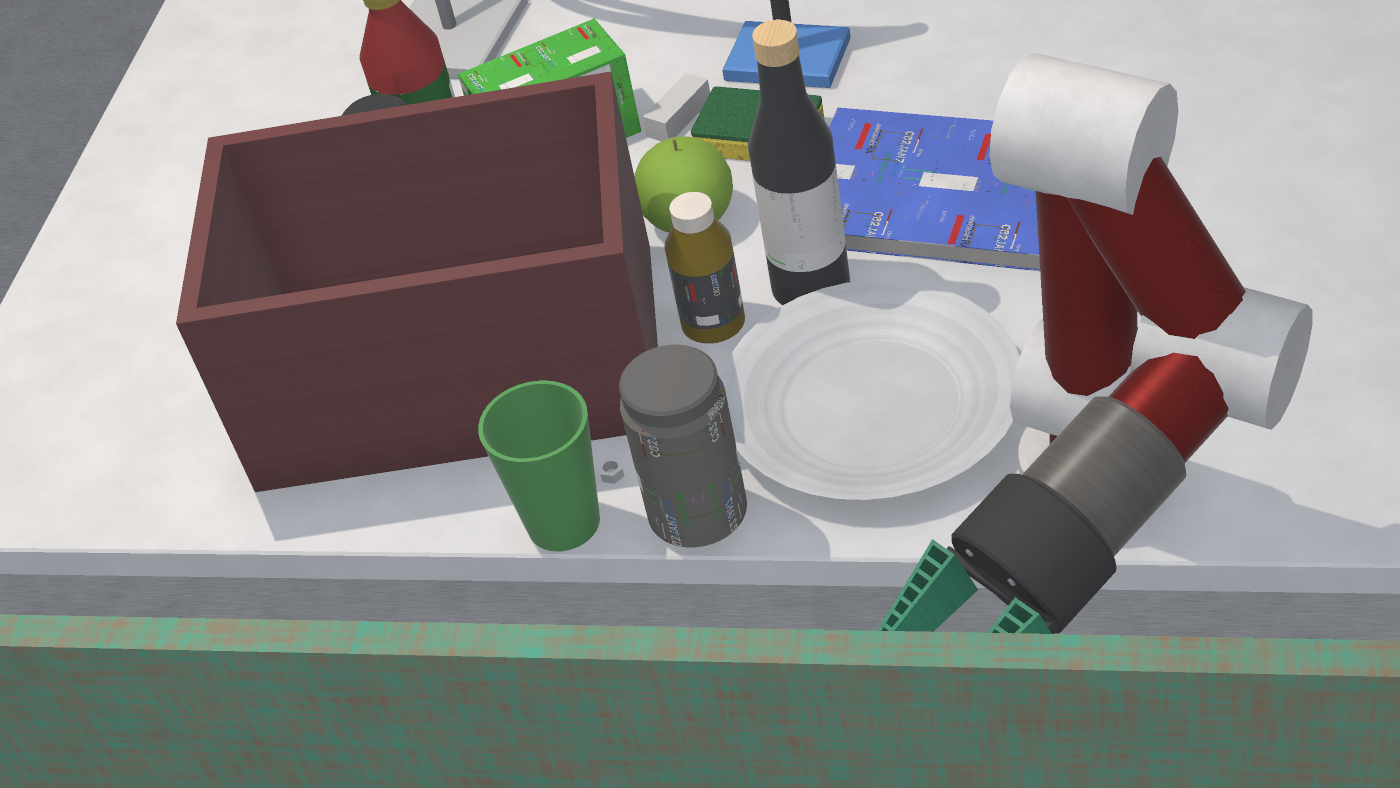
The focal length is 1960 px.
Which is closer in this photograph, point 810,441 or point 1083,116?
point 1083,116

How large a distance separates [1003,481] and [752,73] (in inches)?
25.80

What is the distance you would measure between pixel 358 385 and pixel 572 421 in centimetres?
15.5

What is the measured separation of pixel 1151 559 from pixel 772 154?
378 mm

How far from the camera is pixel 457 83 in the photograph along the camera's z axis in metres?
1.726

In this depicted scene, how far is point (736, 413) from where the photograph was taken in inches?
53.95

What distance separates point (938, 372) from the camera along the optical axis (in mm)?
1389

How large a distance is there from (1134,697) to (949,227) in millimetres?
633

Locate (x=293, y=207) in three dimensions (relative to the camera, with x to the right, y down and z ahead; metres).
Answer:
(-0.305, -0.140, 1.468)

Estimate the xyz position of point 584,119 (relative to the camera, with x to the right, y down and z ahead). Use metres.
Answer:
(-0.084, -0.201, 1.429)

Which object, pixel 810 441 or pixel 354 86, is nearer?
pixel 810 441

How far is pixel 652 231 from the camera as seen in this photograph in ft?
5.078

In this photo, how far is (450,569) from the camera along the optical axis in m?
1.354

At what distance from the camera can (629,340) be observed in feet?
4.367

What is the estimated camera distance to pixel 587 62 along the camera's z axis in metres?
1.580

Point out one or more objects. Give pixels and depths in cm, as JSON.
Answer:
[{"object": "jar", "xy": [682, 445], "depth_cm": 123.6}, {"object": "cup", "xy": [554, 478], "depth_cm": 126.7}]

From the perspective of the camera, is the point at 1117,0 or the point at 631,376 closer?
the point at 631,376

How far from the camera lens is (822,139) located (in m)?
1.363
